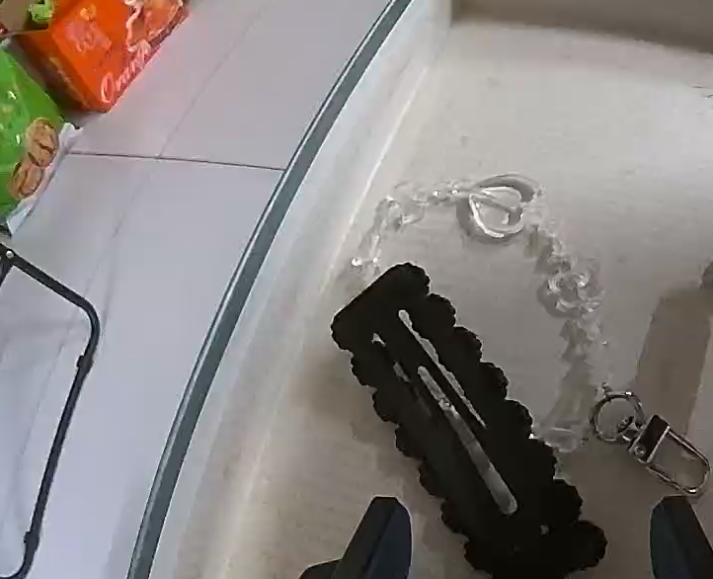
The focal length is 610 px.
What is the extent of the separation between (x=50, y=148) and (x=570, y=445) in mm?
1269

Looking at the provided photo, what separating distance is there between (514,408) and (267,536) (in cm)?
6.8

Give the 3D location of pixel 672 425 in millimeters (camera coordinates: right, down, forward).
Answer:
(71, 31, 122)

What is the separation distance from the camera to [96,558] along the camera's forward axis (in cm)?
76.7

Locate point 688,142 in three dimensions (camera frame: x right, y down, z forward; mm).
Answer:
(95, -46, 156)

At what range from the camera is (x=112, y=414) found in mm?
861

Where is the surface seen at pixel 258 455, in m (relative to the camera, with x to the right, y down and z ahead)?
(-0.026, 0.040, 0.147)

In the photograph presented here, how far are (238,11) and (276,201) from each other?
130.4 cm

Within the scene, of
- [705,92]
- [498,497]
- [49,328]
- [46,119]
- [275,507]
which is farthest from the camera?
[46,119]

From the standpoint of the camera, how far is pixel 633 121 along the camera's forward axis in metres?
0.165

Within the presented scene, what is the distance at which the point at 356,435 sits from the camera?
0.144 metres

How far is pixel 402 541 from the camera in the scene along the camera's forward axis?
10.9 cm

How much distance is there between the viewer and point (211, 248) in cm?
94.1

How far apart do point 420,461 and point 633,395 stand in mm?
52

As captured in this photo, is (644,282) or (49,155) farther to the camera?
(49,155)

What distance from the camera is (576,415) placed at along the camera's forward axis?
0.130 metres

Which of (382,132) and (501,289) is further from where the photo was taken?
(382,132)

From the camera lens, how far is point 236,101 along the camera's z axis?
3.608 ft

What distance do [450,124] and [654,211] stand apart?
0.222ft

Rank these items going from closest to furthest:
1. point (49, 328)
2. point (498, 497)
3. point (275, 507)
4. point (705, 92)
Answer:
point (498, 497) → point (275, 507) → point (705, 92) → point (49, 328)

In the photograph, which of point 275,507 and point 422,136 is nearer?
point 275,507

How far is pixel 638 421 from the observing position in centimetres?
12.4

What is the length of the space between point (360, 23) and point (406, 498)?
1.139 metres
